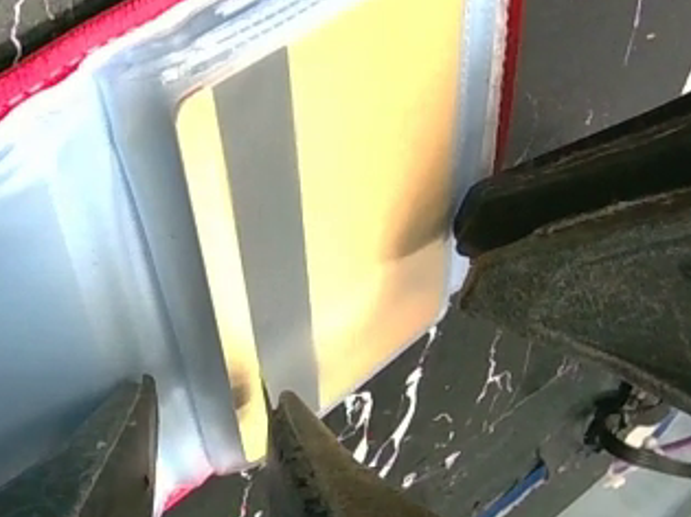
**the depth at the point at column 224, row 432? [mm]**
About 158 mm.

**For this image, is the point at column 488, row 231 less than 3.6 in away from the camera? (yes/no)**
No.

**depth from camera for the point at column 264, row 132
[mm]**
About 125 mm.

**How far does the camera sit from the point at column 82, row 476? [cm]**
About 9.5 cm.

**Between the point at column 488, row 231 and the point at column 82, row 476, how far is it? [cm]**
About 10.3 cm.

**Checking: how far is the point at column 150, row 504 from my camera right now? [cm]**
About 14.7 cm.

